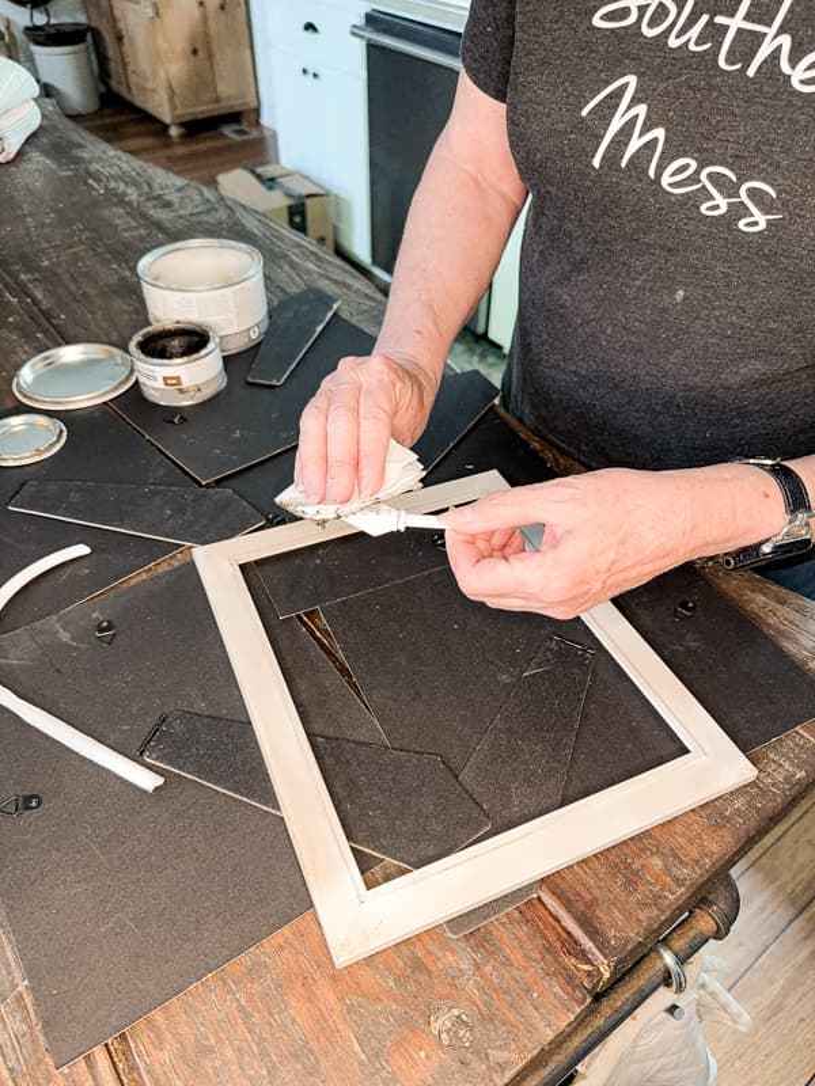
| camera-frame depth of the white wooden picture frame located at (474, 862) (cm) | 54.2 |
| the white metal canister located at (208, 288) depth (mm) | 824 |
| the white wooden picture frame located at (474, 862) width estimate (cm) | 25.8 |
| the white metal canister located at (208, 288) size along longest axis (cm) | 11.4 |
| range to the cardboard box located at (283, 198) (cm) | 196.8 |
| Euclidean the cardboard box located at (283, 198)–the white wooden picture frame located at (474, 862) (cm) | 166.3 |
